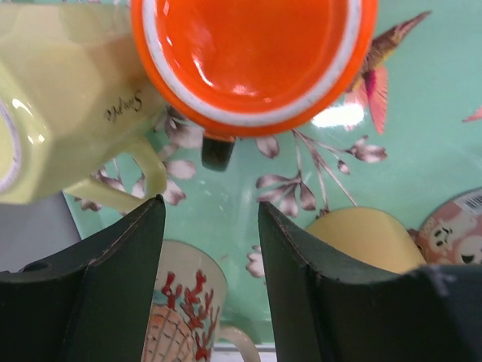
If y increases upward from the bottom of the image, is the y of the cream handle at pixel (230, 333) minus the y of the cream floral mug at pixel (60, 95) negative or positive?
Answer:
negative
Should I advise someone starting from the cream handle to search to the right in the image for the cream floral mug?
Answer:
no
Which way would a fan aimed from the cream floral mug at the cream handle push the air, left or right as seen by the camera?
Answer:
right
Rotate this image 180 degrees: would the cream floral mug then appear lower than the cream handle?
Answer:
yes
Suppose scene points in front of the lens get negative z values. Which object's z is the minimum of the two, the cream floral mug or the cream handle?
Answer:
the cream handle
Is the sign of range_to(the cream floral mug) minus range_to(the cream handle) negative or positive?
Answer:
negative
